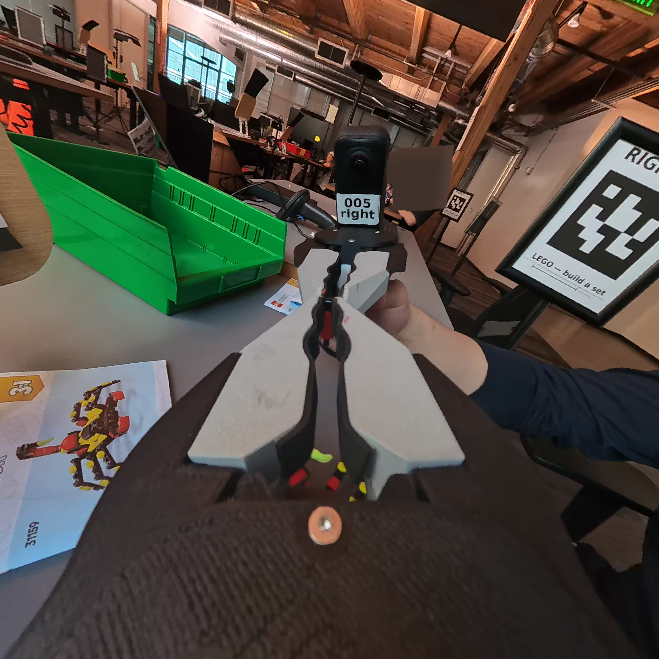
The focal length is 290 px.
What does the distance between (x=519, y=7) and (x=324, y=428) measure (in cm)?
424.9

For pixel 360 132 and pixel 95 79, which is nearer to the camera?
pixel 360 132

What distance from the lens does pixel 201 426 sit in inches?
2.82

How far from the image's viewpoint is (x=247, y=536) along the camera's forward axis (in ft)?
0.160

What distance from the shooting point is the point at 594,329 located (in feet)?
13.274

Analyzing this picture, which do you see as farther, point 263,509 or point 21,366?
point 21,366

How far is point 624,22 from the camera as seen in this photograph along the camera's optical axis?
3.081m

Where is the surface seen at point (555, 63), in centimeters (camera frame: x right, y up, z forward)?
(324.5, 381.9, 406.0)

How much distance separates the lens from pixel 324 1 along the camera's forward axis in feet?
15.635

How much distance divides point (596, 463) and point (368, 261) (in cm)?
54.6

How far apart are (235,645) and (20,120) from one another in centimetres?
211.1

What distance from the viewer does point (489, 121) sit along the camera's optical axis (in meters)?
2.975

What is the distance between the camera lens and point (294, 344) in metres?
0.099

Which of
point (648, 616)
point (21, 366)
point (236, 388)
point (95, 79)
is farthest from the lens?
point (95, 79)

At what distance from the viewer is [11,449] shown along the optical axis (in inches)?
6.55

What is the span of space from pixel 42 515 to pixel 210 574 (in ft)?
0.574

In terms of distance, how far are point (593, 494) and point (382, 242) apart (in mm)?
619

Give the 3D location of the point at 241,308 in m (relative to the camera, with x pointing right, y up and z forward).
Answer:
(-0.118, 0.029, 0.386)

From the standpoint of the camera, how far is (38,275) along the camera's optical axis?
0.300m

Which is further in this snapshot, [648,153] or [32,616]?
[648,153]

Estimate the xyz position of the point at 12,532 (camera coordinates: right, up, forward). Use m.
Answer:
(-0.153, -0.098, 0.139)

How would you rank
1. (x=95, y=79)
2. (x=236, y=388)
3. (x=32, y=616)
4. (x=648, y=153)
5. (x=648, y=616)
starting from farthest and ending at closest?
1. (x=95, y=79)
2. (x=648, y=153)
3. (x=648, y=616)
4. (x=32, y=616)
5. (x=236, y=388)

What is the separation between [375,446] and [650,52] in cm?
573.5
